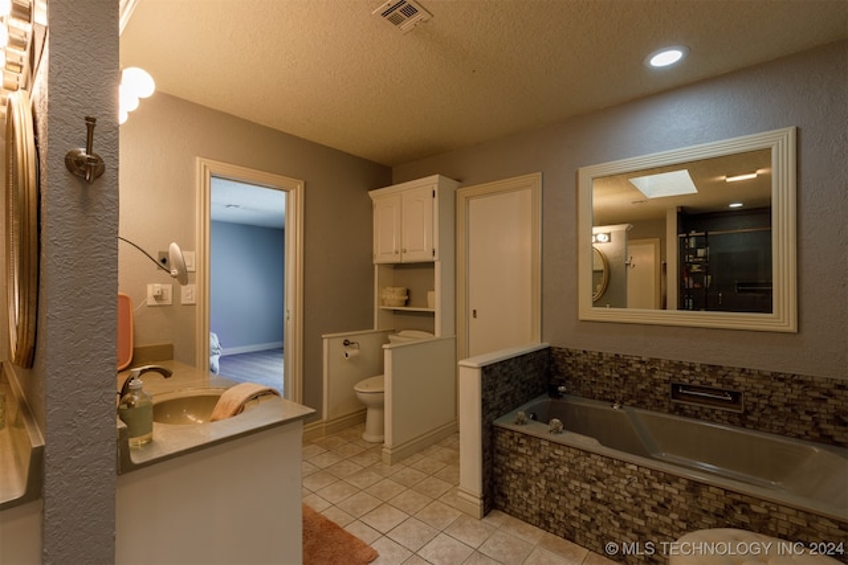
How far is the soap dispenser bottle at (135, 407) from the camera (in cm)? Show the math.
Edges: (127, 385), (149, 442)
Actual size ≈ 15.8 cm
Size in the image = √((149 − 127)² + (442 − 385)²) = 61 px
Focal length ≈ 380 px
Distance = focal length × actual size ÷ size in the image = 380 × 15.8 ÷ 61 = 98.4 cm
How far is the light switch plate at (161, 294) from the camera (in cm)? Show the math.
Edges: (146, 294), (172, 294)
Actual size ≈ 15.8 cm
Size in the image = 172 − 146 = 26 px
Distance = focal length × actual size ÷ size in the image = 380 × 15.8 ÷ 26 = 230.9 cm
